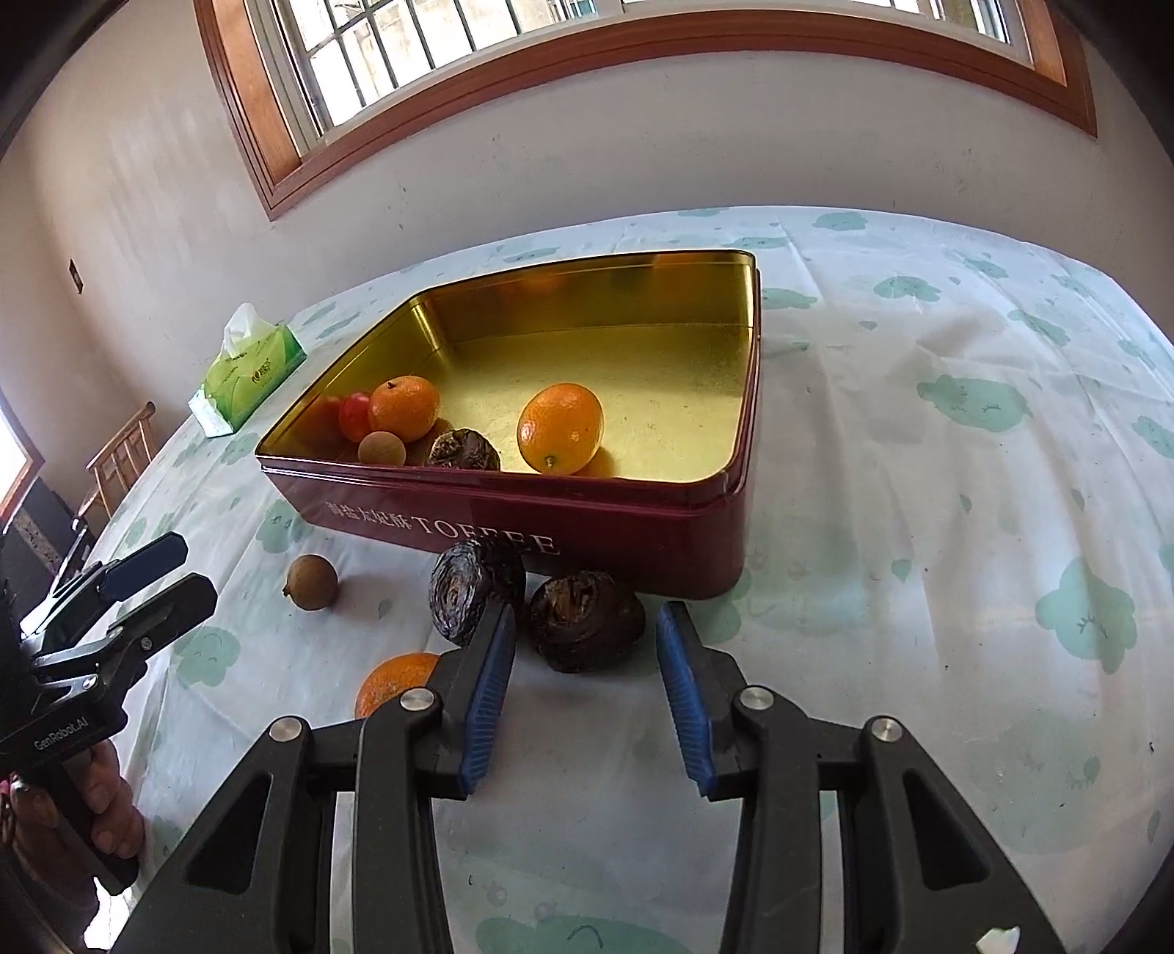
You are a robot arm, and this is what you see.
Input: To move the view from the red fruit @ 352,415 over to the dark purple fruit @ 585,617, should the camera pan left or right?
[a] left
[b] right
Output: b
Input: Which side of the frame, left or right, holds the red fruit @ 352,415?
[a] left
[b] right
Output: a
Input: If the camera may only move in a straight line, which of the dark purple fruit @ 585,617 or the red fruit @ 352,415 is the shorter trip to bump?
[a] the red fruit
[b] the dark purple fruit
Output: b
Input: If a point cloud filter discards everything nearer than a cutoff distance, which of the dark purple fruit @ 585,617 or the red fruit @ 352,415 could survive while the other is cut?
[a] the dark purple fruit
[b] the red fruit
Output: b
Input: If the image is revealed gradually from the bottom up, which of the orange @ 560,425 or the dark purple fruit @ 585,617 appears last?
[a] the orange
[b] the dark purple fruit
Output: a
